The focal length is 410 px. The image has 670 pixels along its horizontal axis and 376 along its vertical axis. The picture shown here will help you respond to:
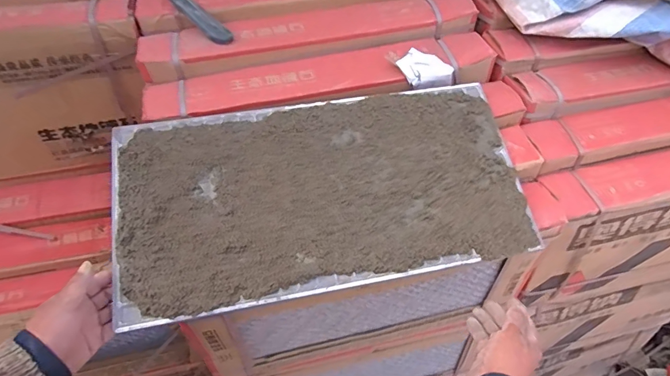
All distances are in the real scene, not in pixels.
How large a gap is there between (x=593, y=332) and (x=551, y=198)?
23.16 inches

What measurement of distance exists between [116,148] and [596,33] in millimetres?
804

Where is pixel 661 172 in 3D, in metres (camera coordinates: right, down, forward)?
(0.554, -0.026, 0.679)

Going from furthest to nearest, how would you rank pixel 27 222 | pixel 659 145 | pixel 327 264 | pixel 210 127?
pixel 27 222
pixel 659 145
pixel 210 127
pixel 327 264

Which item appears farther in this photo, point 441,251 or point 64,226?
point 64,226

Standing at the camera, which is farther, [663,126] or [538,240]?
[663,126]

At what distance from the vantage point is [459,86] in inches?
27.39

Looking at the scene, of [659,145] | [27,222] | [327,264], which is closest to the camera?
[327,264]

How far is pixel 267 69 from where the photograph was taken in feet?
2.286

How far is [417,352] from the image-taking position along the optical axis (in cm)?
88.9

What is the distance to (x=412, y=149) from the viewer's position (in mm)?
628

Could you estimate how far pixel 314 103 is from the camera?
65.2 cm

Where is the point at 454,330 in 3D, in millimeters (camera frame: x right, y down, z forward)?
(250, 298, 839)

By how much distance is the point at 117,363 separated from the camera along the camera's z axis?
3.052 feet

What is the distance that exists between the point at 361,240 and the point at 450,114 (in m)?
0.262

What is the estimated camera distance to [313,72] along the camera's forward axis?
71.0cm

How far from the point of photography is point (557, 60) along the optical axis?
74.9 cm

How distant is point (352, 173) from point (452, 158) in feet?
0.526

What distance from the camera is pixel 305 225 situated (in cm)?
56.8

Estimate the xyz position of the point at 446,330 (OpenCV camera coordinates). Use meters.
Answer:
(0.232, 0.295, 0.833)

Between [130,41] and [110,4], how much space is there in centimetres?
6.8

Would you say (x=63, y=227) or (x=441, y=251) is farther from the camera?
(x=63, y=227)

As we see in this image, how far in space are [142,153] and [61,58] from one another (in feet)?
0.925
